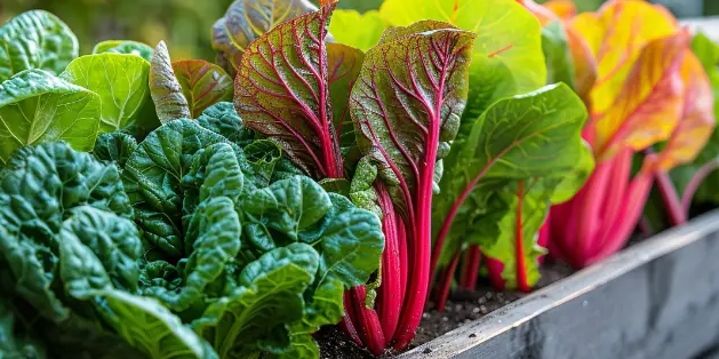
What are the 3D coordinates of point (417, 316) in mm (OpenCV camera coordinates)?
(58, 135, 865)

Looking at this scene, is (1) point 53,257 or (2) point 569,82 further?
(2) point 569,82

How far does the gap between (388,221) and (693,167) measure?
0.89 metres

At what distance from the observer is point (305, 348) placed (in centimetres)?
66

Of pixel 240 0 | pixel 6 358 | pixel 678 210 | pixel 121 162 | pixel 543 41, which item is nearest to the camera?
pixel 6 358

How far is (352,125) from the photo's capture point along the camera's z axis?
0.85 metres

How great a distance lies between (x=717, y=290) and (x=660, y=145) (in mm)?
254

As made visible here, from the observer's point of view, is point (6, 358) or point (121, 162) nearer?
point (6, 358)

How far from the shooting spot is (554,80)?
1.08m

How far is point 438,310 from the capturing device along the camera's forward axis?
1.01 m

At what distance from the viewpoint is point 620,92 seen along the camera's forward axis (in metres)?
1.16

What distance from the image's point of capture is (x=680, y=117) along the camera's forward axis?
49.9 inches

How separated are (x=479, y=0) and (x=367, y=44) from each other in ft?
0.41

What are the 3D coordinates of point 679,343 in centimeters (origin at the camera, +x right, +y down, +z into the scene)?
(48, 24, 130)

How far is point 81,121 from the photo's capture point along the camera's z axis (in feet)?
2.31

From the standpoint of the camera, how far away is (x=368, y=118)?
0.78 meters

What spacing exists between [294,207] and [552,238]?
0.69 metres

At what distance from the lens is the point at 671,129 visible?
120 cm

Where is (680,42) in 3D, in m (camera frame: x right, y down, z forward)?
(0.41, -0.17, 1.13)

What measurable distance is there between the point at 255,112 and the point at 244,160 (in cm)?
6

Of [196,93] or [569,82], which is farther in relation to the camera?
[569,82]

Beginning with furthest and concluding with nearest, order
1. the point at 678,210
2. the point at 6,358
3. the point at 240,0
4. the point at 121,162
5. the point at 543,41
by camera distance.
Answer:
the point at 678,210, the point at 543,41, the point at 240,0, the point at 121,162, the point at 6,358

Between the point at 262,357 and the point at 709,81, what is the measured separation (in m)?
0.87
